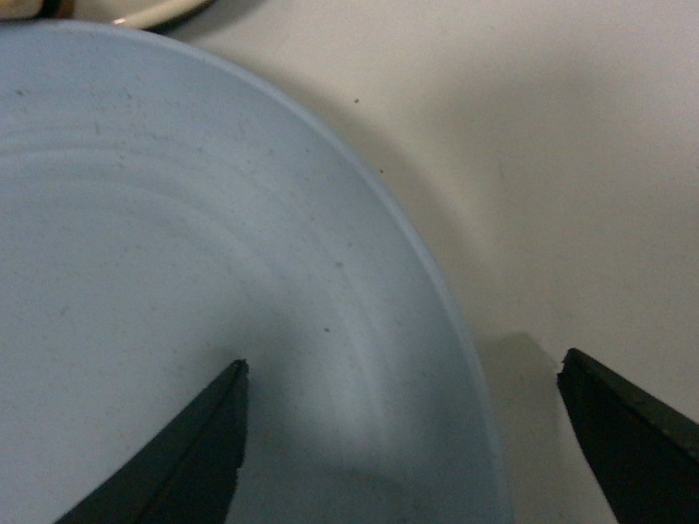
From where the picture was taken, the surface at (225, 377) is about 0.092 m away.
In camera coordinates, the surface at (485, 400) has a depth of 0.079 m.
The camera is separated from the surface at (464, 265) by 0.105 m.
